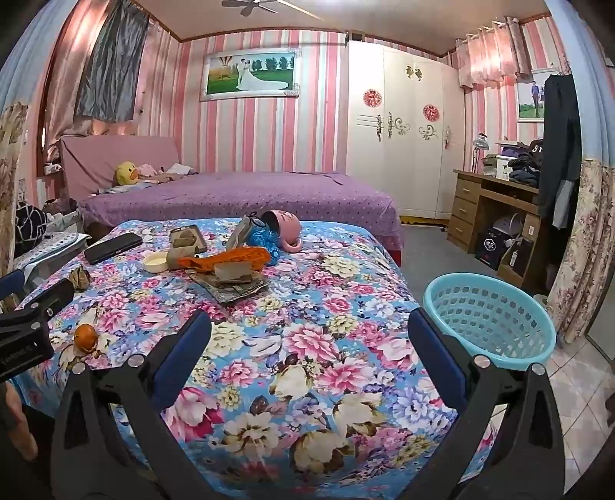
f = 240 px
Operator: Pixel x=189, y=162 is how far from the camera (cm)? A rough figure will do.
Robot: 288 centimeters
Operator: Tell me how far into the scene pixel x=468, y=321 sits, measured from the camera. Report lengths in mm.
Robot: 387 millimeters
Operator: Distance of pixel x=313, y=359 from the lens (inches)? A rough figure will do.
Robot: 9 inches
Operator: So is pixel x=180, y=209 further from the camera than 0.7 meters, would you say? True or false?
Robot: true
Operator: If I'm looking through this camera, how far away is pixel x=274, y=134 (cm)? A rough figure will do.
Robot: 283 centimeters
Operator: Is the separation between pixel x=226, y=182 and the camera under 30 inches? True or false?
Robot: false
